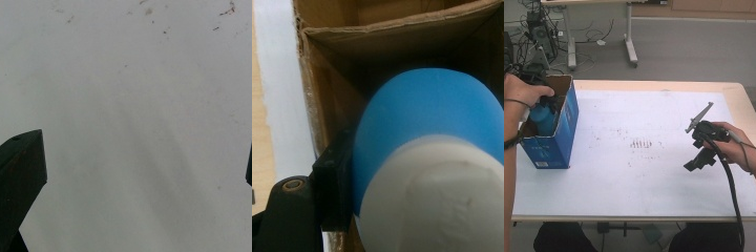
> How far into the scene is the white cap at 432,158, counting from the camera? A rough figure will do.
Around 6 cm.
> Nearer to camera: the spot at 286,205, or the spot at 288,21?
That would be the spot at 286,205.
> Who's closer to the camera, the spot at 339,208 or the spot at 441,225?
I'd say the spot at 441,225.
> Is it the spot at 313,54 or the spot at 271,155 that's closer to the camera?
The closer one is the spot at 313,54.
